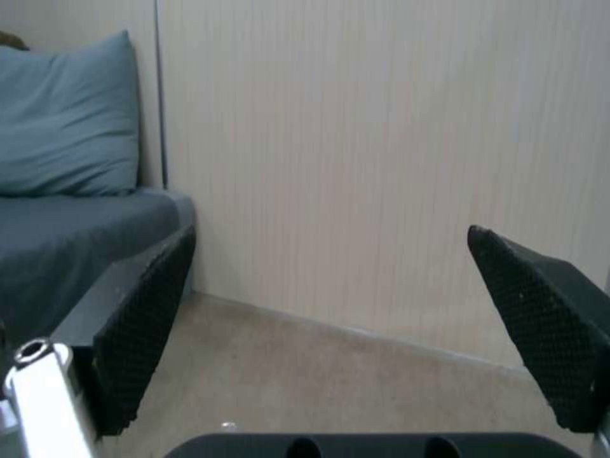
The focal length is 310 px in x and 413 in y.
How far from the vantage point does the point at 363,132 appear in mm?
873

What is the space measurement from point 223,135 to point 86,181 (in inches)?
17.13

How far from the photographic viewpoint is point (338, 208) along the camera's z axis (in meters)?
0.941

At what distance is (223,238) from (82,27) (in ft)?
2.549

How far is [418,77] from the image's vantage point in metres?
0.798

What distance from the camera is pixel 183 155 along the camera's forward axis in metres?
1.091

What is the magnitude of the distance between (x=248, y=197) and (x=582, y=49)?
91.0cm

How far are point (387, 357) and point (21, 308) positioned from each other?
871 mm

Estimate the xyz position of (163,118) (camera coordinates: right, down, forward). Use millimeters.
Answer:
(-500, -294, 1089)

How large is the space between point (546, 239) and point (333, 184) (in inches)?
22.08

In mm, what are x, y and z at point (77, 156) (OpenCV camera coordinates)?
(-705, -170, 948)

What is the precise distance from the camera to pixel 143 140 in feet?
3.716

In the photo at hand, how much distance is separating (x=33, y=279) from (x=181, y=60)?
656 millimetres

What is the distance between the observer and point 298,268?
1027 mm

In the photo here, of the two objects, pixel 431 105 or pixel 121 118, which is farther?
pixel 121 118

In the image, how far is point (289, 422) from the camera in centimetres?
70.0

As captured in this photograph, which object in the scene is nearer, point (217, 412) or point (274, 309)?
point (217, 412)

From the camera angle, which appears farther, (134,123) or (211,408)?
(134,123)

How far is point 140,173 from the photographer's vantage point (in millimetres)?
1165

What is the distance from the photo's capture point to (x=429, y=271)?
2.912ft

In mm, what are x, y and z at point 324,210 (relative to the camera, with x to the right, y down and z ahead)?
(60, -44, 957)
